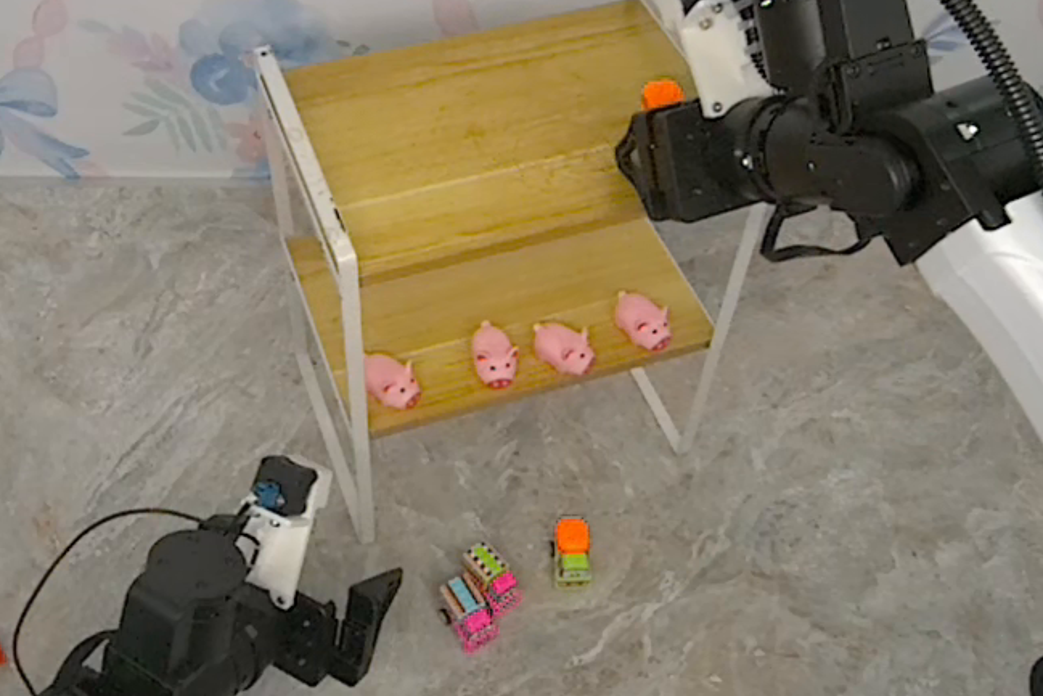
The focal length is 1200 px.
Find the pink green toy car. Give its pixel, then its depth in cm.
(487, 571), 92.7 cm
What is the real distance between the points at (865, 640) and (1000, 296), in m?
0.505
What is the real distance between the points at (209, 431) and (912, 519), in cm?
59.4
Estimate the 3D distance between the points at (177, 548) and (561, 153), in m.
0.349
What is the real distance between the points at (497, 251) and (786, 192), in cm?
18.4
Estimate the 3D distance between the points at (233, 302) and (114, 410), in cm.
15.5
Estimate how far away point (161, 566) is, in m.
0.671
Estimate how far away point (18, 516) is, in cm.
99.3
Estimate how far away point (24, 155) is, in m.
1.237
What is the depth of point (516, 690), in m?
0.901
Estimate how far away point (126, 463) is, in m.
1.025
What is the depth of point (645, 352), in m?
0.895
